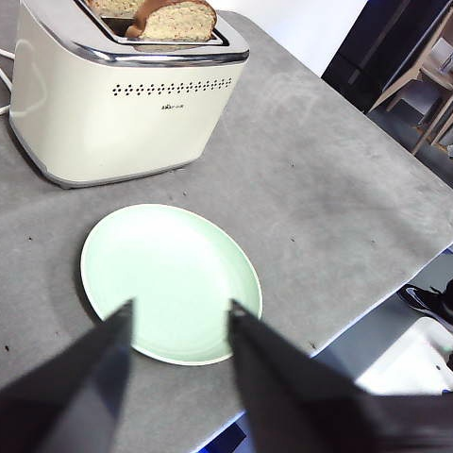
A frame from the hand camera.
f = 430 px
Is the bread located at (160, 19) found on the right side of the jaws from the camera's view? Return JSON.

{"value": false}

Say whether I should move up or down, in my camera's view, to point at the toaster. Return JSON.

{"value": "up"}

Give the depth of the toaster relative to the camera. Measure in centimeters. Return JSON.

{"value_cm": 42.5}

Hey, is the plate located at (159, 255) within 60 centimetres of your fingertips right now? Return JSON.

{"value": true}

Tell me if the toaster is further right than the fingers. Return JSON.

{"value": false}

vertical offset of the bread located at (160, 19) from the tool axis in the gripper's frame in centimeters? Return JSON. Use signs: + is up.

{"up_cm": 11.4}

